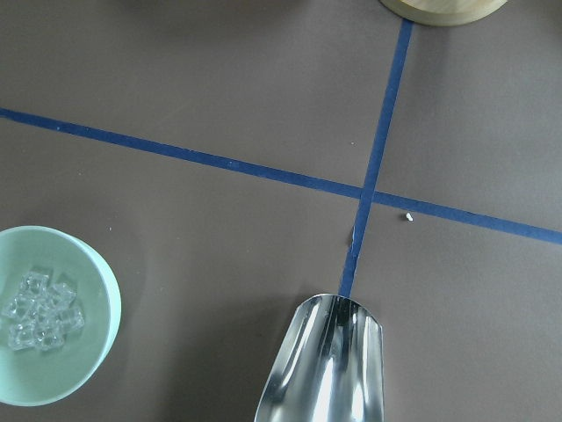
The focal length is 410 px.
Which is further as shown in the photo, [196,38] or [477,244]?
[196,38]

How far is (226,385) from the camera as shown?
35.1cm

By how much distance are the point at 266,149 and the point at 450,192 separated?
0.537 feet

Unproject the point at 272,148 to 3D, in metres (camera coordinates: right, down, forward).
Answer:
(-0.008, -0.055, 0.361)

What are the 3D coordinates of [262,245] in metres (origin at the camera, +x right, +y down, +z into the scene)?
(-0.017, 0.032, 0.356)

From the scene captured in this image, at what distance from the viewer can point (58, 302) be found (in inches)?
14.07

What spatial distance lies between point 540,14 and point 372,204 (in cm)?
22.1

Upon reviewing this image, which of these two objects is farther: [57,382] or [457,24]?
[457,24]

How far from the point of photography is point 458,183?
0.348 m

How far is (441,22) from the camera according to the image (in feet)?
1.160

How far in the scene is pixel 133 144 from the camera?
37.0 cm

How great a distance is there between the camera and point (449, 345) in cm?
34.1

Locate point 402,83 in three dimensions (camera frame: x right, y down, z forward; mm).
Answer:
(106, -110, 356)

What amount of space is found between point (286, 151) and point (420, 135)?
0.117 metres

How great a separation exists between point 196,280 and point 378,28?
0.275 m

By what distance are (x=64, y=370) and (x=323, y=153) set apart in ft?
0.943

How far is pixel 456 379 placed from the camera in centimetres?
33.8

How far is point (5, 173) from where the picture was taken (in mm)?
377

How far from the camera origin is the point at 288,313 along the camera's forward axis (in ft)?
1.153

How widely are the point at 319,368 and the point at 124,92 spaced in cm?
29.6
